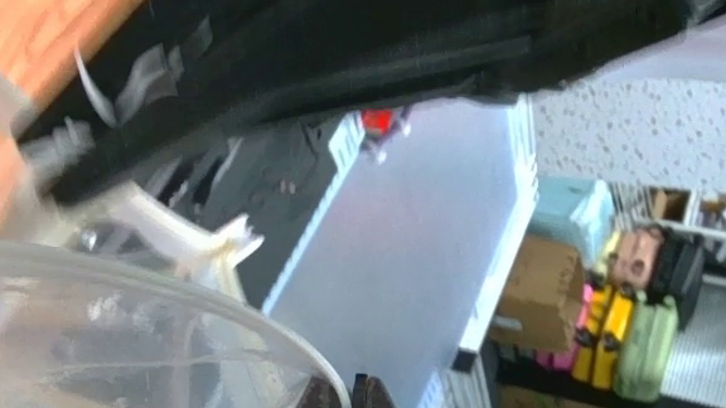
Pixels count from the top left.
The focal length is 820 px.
Tell me whether point (702, 100) is closer to the camera than point (594, 218).
Answer: yes
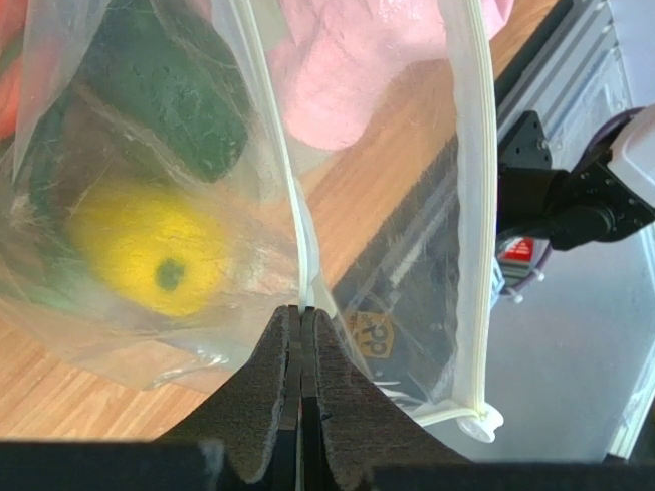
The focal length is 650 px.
Tell me whether point (333, 330) is closer to the camera than point (632, 358).
Answer: yes
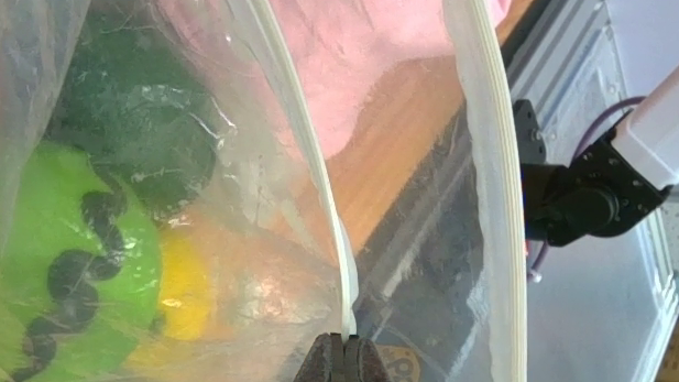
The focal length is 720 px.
Tell me whether point (548, 144) is closer to the camera than point (566, 203).
Answer: no
